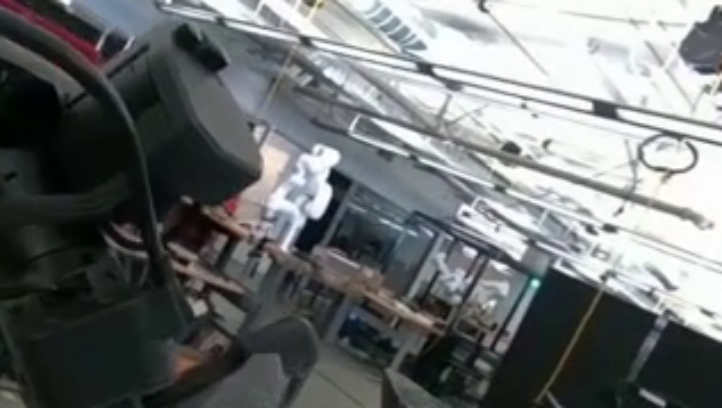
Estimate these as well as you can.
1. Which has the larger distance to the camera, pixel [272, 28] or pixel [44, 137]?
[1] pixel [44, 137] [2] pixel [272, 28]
2
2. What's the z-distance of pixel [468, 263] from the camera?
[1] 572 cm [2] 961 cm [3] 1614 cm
1
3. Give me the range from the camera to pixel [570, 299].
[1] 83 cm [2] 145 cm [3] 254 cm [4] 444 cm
4
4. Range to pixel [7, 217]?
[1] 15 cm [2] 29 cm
2
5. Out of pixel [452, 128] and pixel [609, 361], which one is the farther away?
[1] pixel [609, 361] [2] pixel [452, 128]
2
